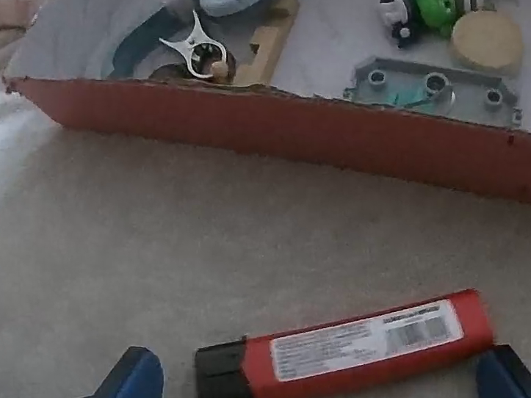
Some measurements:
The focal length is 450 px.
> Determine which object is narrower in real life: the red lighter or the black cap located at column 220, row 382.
the black cap
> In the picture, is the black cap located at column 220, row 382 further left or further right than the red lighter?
left
